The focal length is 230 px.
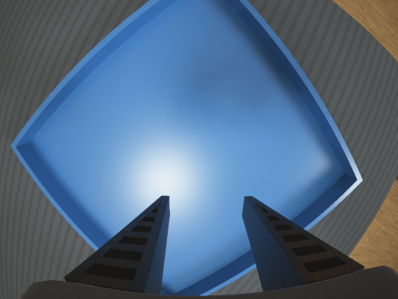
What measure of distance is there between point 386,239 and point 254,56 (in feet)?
6.87

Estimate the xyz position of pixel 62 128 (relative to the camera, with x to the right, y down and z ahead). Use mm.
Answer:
(-146, -21, 213)

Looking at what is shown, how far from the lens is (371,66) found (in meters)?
0.21

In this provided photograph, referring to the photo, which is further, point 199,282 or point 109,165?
point 199,282

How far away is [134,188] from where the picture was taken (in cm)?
22.8

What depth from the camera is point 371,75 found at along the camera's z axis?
0.696ft

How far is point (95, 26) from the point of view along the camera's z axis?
19.5cm

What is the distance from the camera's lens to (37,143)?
0.706ft

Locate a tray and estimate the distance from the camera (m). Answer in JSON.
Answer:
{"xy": [188, 133], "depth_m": 0.218}

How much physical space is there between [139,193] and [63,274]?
0.636 feet

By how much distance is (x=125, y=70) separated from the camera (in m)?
0.20

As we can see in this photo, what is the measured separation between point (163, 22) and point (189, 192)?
17.2 cm

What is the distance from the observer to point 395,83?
0.21 meters

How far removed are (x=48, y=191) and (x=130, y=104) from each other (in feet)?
0.42

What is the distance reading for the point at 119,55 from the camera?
0.20m

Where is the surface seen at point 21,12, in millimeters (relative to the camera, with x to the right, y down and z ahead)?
(-218, -165, 184)

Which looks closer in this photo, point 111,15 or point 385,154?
point 111,15
